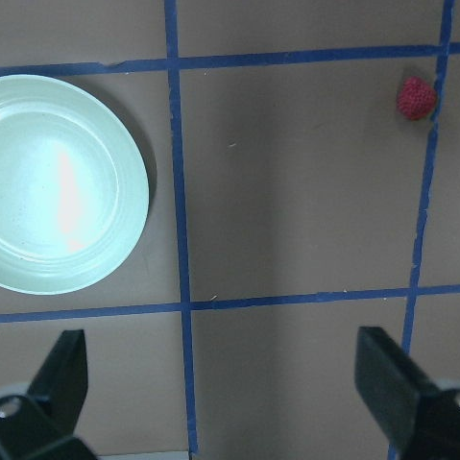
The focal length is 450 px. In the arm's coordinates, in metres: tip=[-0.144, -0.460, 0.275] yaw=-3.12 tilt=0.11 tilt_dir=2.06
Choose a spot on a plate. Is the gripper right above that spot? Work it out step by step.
Plate: pixel (34, 174)
Going straight down, the gripper lands at: (191, 179)
Error right in the picture: about -0.146 m
Error up in the picture: about 0.010 m
Picture right, in the arm's axes = (cos(yaw), sin(yaw)) = (cos(-3.12), sin(-3.12)) = (-1.000, -0.022)
Picture up, in the arm's axes = (-sin(yaw), cos(yaw)) = (0.022, -1.000)
Move = error right * picture right + error up * picture up = -0.146 * (-1.000, -0.022) + 0.010 * (0.022, -1.000) = (0.146, -0.007) m
Target = tip + move = (-0.144, -0.460) + (0.146, -0.007) = (0.002, -0.467) m
Length of the move = sqrt(0.146^2 + (-0.007)^2) = 0.146 m
Lined up (within 0.02 m)? 0.146 >= 0.02, so no
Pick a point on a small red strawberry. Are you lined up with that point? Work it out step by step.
Small red strawberry: pixel (416, 102)
Going straight down, the gripper lands at: (191, 179)
Error right in the picture: about 0.194 m
Error up in the picture: about 0.068 m
Picture right, in the arm's axes = (cos(yaw), sin(yaw)) = (cos(-3.12), sin(-3.12)) = (-1.000, -0.022)
Picture up, in the arm's axes = (-sin(yaw), cos(yaw)) = (0.022, -1.000)
Move = error right * picture right + error up * picture up = 0.194 * (-1.000, -0.022) + 0.068 * (0.022, -1.000) = (-0.193, -0.072) m
Target = tip + move = (-0.144, -0.460) + (-0.193, -0.072) = (-0.337, -0.532) m
Length of the move = sqrt((-0.193)^2 + (-0.072)^2) = 0.206 m
Lined up (within 0.02 m)? 0.206 >= 0.02, so no
